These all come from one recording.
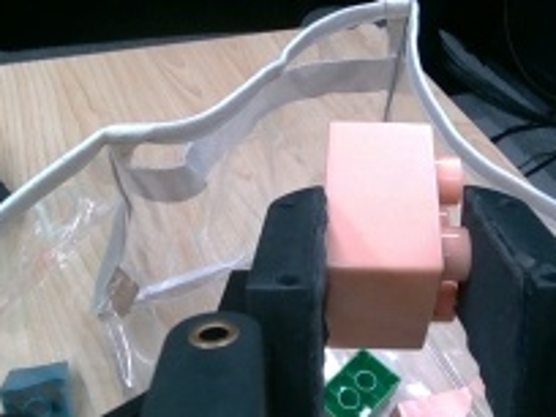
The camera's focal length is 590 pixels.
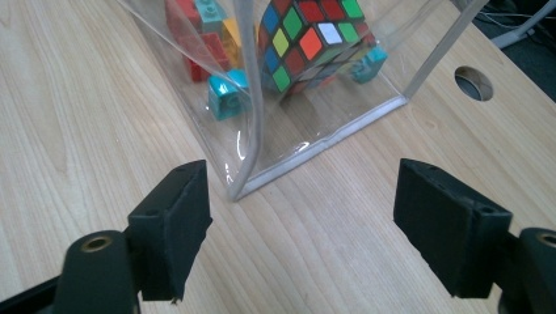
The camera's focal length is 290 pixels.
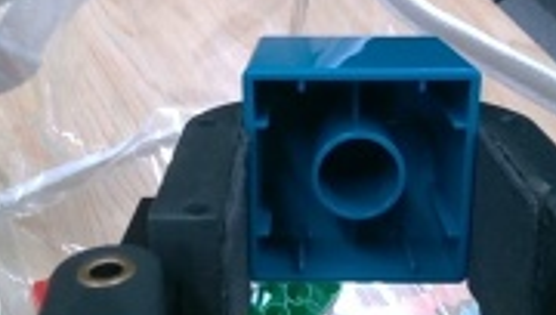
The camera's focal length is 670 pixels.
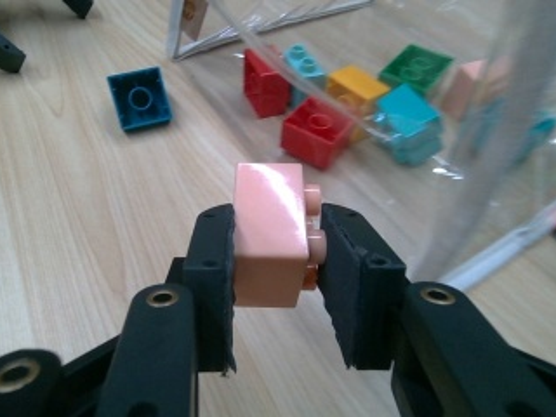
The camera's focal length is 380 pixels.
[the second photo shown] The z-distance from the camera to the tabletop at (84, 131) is 0.21 m.
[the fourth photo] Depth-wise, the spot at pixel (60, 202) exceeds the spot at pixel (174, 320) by 0.13 m.
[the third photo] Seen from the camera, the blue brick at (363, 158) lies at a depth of 0.10 m.
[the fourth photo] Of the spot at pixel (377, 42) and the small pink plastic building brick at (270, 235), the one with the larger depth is the spot at pixel (377, 42).
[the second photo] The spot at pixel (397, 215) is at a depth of 0.10 m.
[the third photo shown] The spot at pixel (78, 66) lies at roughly 0.41 m from the camera.
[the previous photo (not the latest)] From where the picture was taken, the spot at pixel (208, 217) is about 0.07 m away.
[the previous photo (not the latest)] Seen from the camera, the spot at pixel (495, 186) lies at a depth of 0.08 m.
